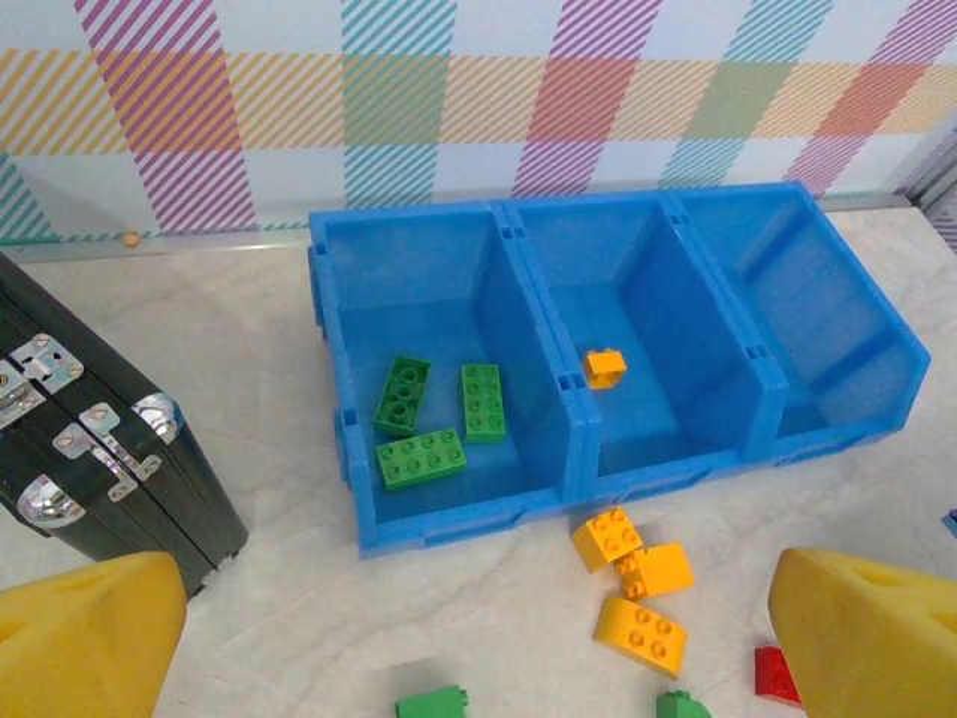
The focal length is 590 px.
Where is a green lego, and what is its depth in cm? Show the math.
Location: (480, 377)
Edge pixels: (482, 366), (486, 442)
Span in pixels = sqrt((486 - 482)^2 + (442 - 366)^2) = 76 px
Real span ≈ 6.5 cm
Depth = focal length * real span / span in pixels = 590 * 6.5 / 76 = 50.5 cm
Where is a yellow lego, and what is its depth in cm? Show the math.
Location: (630, 628)
Edge pixels: (599, 613), (682, 655)
Span in pixels = sqrt((682 - 599)^2 + (655 - 613)^2) = 93 px
Real span ≈ 6.1 cm
Depth = focal length * real span / span in pixels = 590 * 6.1 / 93 = 38.7 cm
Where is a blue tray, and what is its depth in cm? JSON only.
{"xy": [758, 400], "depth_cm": 42.6}
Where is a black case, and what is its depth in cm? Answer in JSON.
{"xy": [105, 467], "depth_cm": 22.0}
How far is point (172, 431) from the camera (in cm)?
23.9
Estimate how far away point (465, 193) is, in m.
0.613
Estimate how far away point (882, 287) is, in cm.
66.8
